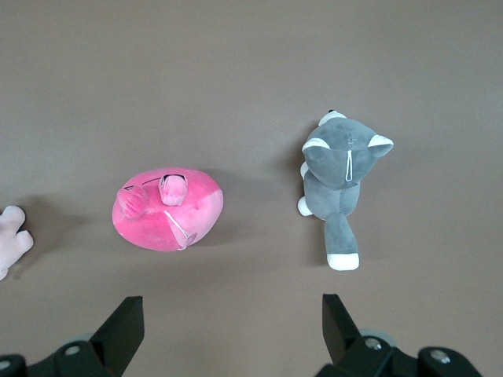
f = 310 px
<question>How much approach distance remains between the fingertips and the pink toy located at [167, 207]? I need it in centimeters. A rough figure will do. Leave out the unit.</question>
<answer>30</answer>
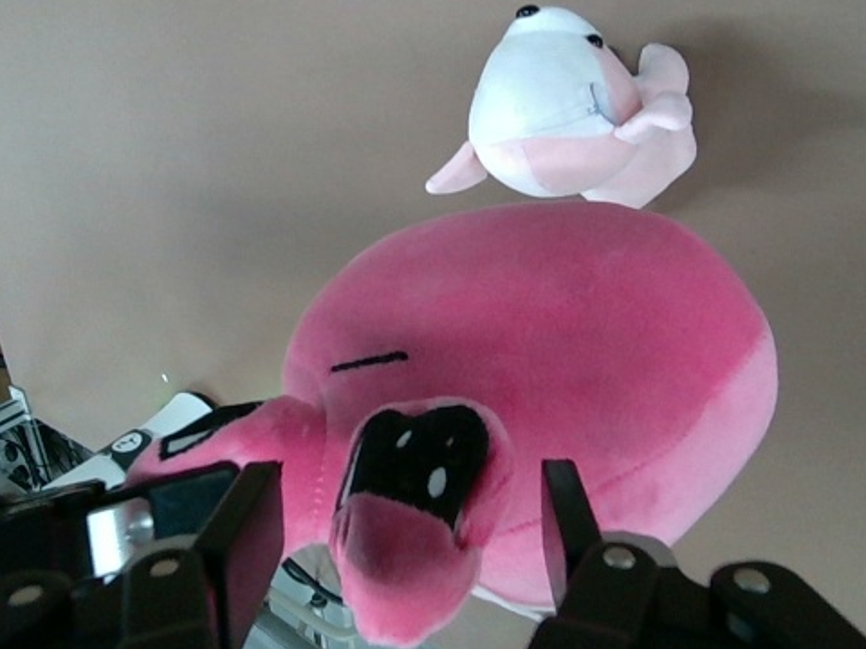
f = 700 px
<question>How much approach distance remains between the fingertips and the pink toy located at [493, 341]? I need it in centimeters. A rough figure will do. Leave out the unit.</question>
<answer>3</answer>
